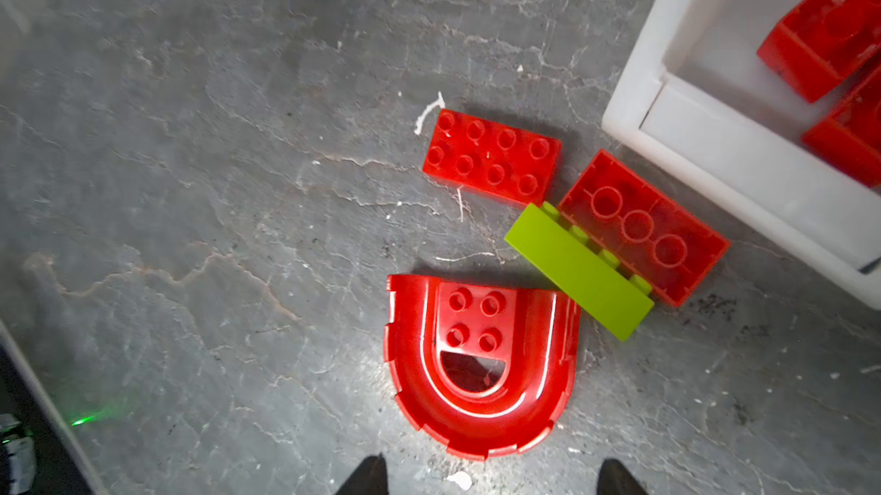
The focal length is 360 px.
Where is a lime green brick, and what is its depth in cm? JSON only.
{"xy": [609, 298], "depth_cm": 14.6}
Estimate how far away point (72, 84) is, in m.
0.282
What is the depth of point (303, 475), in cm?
21.2
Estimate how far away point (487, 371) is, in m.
0.189
